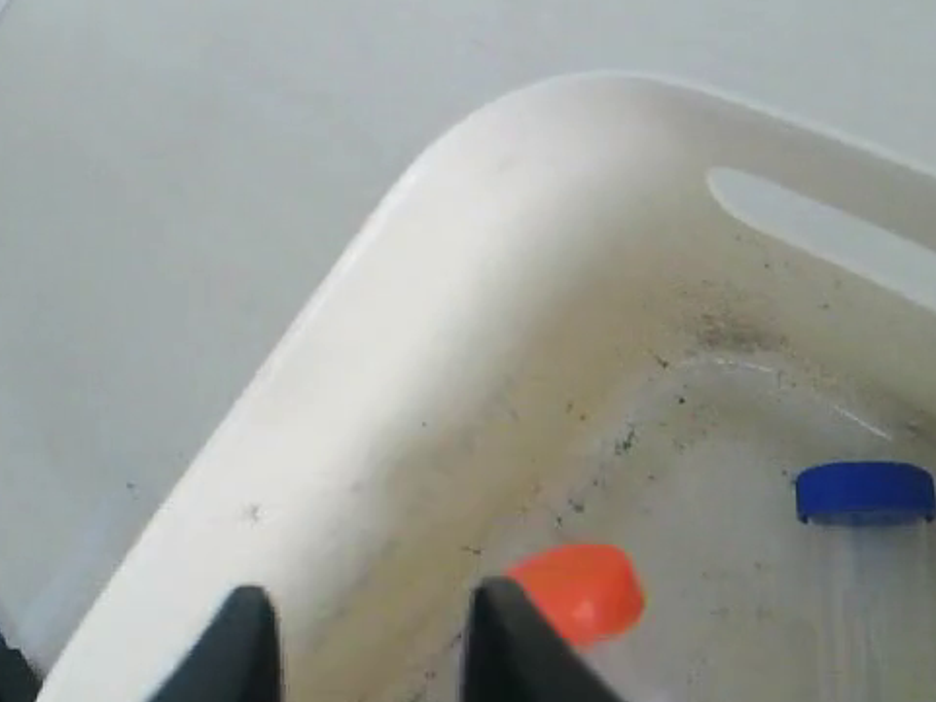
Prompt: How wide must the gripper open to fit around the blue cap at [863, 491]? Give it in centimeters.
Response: I'd put it at 1.9 centimeters.

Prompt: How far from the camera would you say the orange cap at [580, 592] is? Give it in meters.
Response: Its depth is about 0.306 meters.

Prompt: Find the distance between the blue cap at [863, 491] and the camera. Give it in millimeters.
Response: 272 millimeters from the camera.

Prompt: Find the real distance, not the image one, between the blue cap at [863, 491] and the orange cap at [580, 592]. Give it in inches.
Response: roughly 3.4 inches

